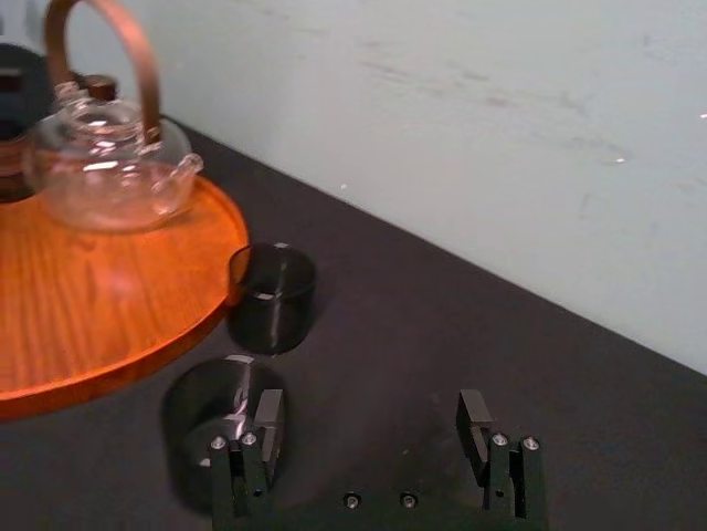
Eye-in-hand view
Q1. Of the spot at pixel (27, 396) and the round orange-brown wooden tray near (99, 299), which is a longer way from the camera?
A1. round orange-brown wooden tray near (99, 299)

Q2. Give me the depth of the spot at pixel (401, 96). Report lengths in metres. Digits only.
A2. 0.448

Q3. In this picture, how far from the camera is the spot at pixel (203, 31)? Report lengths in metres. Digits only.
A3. 0.543

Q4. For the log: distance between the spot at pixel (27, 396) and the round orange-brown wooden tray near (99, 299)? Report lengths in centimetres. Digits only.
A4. 10.2

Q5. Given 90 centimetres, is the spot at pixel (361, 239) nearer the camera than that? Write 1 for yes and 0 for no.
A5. 1

